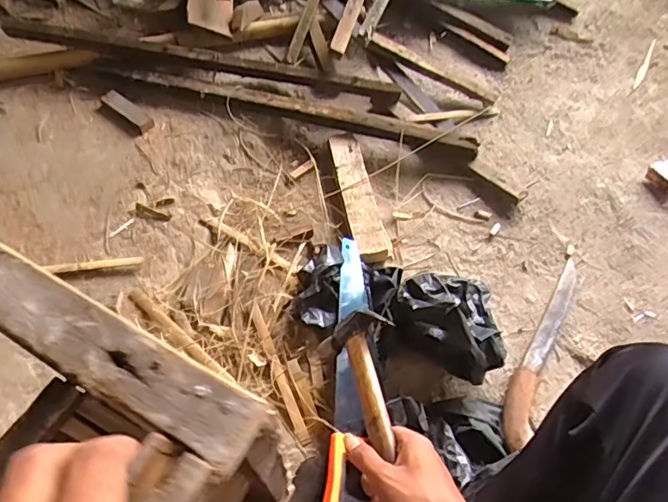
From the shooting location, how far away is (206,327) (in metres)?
0.800

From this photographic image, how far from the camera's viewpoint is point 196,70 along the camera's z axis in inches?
41.52

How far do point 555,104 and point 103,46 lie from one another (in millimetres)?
907

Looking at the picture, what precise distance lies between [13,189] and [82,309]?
0.781 m

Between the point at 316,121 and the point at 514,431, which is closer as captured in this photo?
the point at 514,431

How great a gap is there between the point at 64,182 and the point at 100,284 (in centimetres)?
22.9

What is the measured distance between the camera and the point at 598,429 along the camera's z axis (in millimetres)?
467

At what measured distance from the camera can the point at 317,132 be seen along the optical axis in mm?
1035

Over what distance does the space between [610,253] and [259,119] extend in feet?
2.252

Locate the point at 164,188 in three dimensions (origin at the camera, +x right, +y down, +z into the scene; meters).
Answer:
(-0.293, -0.108, 0.916)

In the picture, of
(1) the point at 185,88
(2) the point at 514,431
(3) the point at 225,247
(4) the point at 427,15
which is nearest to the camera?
(2) the point at 514,431

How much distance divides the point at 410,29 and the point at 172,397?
112.3 cm

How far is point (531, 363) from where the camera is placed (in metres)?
0.813

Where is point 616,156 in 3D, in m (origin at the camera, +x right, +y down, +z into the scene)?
(0.562, -0.187, 1.053)

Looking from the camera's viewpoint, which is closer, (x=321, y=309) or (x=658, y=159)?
(x=321, y=309)

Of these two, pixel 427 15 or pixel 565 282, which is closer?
pixel 565 282

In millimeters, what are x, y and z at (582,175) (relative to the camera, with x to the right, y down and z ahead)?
(483, -146, 1031)

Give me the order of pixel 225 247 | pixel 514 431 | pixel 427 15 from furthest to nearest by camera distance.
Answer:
pixel 427 15
pixel 225 247
pixel 514 431

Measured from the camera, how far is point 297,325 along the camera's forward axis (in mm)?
811

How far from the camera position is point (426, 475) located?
44.6 centimetres

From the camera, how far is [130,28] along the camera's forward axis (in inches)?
44.63

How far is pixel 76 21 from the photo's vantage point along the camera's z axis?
44.17 inches

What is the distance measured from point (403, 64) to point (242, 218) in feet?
1.571
